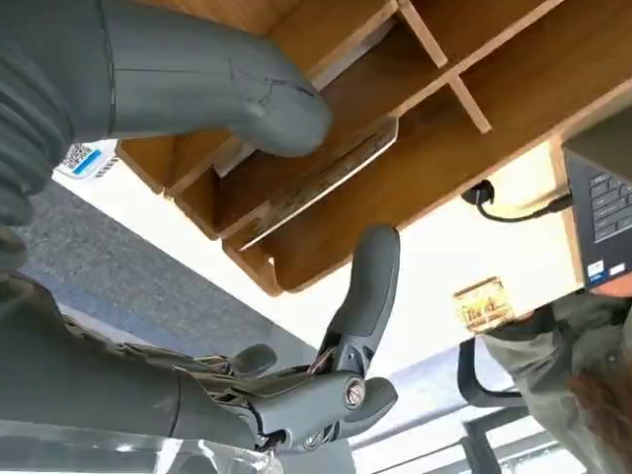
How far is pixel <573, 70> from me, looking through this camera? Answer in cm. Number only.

13

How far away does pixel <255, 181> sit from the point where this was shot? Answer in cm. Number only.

17

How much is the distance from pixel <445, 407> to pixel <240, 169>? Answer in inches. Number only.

103

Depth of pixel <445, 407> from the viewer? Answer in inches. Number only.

96

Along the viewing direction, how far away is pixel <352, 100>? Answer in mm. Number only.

154

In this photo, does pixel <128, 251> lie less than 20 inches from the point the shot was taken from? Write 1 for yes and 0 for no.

0

